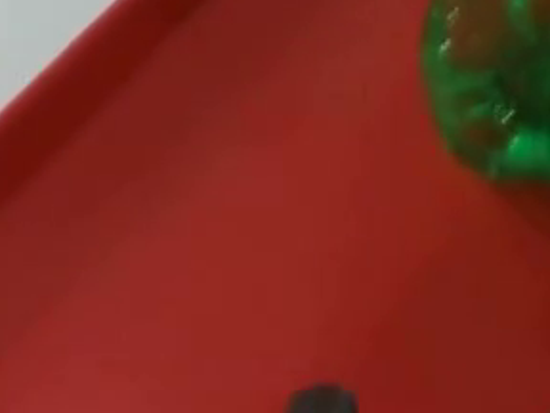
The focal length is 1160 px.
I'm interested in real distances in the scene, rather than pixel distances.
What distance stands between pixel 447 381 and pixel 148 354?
0.07m

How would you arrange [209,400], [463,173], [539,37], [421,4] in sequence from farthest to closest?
[421,4], [463,173], [209,400], [539,37]

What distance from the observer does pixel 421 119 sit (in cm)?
27.9

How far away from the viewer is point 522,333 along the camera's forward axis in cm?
25.4

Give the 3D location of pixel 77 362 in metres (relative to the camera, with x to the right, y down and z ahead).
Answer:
(-0.042, 0.033, 0.258)

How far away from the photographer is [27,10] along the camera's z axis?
0.30 metres

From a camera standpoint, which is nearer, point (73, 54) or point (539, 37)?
point (539, 37)

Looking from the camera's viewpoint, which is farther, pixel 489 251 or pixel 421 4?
pixel 421 4

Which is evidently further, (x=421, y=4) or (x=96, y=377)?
(x=421, y=4)

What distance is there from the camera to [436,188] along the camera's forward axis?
0.889 ft

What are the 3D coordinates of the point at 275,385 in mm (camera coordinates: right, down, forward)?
(0, 38, 253)

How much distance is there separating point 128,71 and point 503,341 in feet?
0.36

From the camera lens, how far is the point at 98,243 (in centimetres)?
26.9

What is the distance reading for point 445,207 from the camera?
0.27 metres

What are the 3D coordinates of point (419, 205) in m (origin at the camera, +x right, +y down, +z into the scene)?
(0.033, 0.000, 0.269)

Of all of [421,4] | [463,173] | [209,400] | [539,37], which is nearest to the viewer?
[539,37]

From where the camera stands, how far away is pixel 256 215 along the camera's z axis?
10.64 inches

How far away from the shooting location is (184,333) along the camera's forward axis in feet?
0.85

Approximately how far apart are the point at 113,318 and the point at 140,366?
1.3 cm

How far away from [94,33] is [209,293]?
0.07 meters

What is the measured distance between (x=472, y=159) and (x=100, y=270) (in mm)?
88

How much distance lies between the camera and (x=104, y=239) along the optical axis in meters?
0.27
